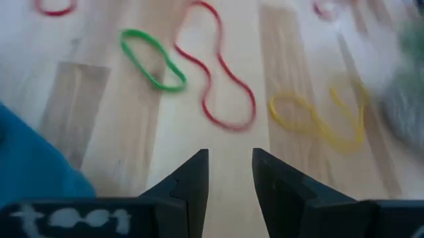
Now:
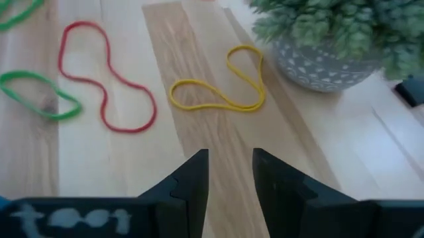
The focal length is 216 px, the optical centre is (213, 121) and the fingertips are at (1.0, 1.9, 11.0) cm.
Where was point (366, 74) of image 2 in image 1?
out of view
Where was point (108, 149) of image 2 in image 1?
[203, 135]
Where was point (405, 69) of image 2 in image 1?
out of view
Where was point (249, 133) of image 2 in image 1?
[339, 169]
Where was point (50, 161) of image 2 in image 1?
[148, 128]
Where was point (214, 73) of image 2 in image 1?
[315, 94]
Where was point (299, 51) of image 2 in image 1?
out of view
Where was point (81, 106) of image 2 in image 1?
[186, 85]
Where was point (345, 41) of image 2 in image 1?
out of view
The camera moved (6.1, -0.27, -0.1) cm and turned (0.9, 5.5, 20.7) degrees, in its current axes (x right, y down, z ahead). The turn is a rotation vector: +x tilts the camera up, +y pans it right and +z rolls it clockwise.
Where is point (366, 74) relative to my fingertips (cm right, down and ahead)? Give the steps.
In image 1: out of view, so can't triangulate
Depth by eye ≈ 16.5 cm
Right of the camera ≈ 11.9 cm
Down from the camera ≈ -3.6 cm
Offset = (right, down, depth) - fingertips = (11.9, -3.6, 16.5) - (1.0, 1.9, 11.0) = (10.9, -5.5, 5.5) cm
Between the fingers? no
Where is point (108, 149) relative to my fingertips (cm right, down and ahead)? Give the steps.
In image 1: (203, 135)
Lens distortion: small
With the camera's turn undone = (203, 135) rotated by (-0.9, -5.5, -20.7) degrees = (189, 145)
Shift in x = 189 - 108 = 81 px
Pixels from centre = 189 - 213 = -24 px
Depth = (focal length · move right - pixels from centre · move ahead) / shift = (216 · 6.1 - (-24) · (-0.1)) / 81 = (1317.6 - 2.4) / 81 = 1315.2 / 81 = 16.2 cm
Right of the camera = (x - centre x) · depth / focal length = (108 - 213) · 16.2 / 216 = -7.9 cm
Down from the camera = (y - centre y) · depth / focal length = (149 - 121) · 16.2 / 216 = 2.1 cm
Offset = (right, down, depth) - fingertips = (-7.9, 2.1, 16.2) - (1.0, 1.9, 11.0) = (-8.9, 0.2, 5.2) cm
Between the fingers? no
